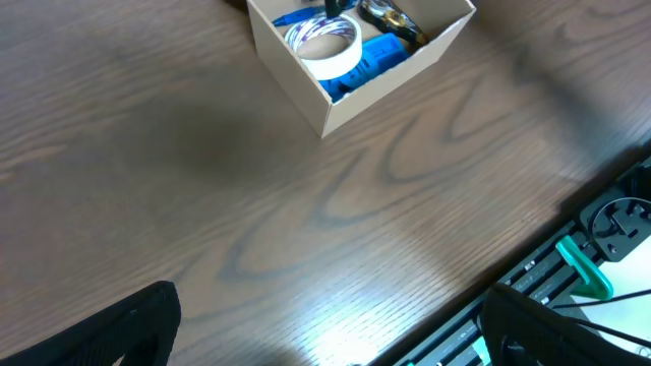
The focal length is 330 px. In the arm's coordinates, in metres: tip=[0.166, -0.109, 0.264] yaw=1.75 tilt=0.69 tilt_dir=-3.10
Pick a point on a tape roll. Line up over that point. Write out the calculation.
Tape roll: pixel (329, 67)
Spot straight below the gripper: (299, 269)
Gap right in the picture ~ 0.025 m
Gap up in the picture ~ 0.216 m
Picture right, in the arm's axes = (cos(yaw), sin(yaw)) = (cos(1.75), sin(1.75)) = (-0.178, 0.984)
Picture up, in the arm's axes = (-sin(yaw), cos(yaw)) = (-0.984, -0.178)
Move = gap right * picture right + gap up * picture up = 0.025 * (-0.178, 0.984) + 0.216 * (-0.984, -0.178) = (-0.217, -0.014) m
New position = tip + move = (0.166, -0.109) + (-0.217, -0.014) = (-0.051, -0.123) m
Distance to move = sqrt((-0.217)**2 + (-0.014)**2) = 0.217 m
Lined up to begin with (within 0.02 m)? 0.217 >= 0.02, so no
